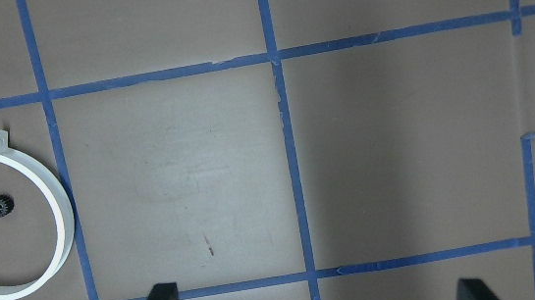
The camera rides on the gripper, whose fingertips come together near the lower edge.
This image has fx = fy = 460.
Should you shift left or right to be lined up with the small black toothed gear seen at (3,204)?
left

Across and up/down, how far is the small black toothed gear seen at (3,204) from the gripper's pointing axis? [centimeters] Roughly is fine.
left by 31 / down by 6

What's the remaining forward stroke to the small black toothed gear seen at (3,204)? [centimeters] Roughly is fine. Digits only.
31

